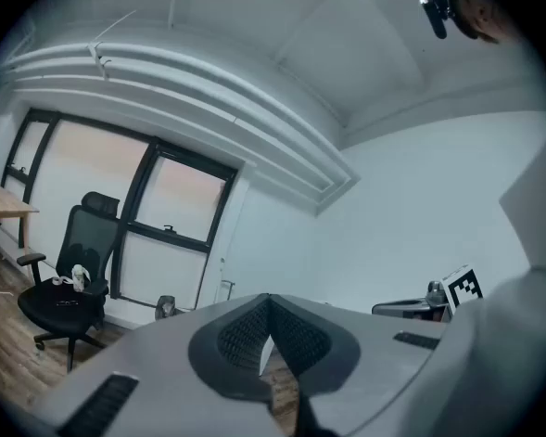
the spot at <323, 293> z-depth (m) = 1.3
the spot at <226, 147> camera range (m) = 1.2
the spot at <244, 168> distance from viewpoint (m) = 1.3
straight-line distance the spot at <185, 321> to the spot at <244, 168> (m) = 1.3
